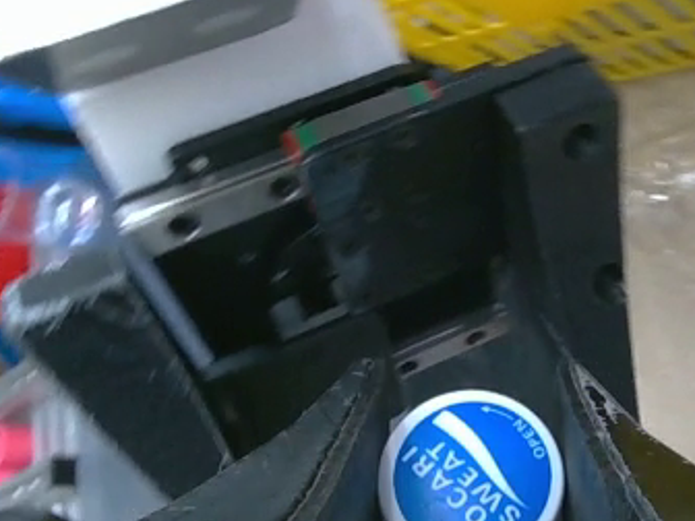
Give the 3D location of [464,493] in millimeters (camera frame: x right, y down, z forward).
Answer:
(18, 35, 122)

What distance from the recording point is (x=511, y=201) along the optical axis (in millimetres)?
166

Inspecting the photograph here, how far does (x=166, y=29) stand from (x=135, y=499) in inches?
26.20

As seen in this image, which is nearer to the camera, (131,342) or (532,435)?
(532,435)

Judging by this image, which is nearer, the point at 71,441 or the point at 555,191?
the point at 555,191

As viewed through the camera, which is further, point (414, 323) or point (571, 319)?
point (414, 323)

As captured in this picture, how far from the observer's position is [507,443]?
0.125 metres

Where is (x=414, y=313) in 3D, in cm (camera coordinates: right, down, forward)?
(1.7, 1.3, 20.7)

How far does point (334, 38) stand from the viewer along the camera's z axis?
0.507 feet

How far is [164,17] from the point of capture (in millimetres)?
112

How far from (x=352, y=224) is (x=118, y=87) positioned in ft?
0.162

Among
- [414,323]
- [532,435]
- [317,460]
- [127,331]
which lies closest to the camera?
[317,460]

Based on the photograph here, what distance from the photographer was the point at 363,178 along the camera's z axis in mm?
158

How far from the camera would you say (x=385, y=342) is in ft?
0.645

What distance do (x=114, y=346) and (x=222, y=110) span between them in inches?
1.83

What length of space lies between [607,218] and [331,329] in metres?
0.068

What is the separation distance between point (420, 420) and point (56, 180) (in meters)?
0.810

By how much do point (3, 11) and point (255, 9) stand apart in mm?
35

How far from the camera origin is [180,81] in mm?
150

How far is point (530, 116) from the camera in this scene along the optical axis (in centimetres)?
14.6

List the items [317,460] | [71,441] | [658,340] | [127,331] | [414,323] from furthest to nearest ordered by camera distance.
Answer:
[71,441] → [658,340] → [414,323] → [127,331] → [317,460]

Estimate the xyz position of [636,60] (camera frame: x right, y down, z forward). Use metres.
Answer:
(0.160, -0.111, 0.434)

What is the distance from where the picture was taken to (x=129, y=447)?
0.156 metres
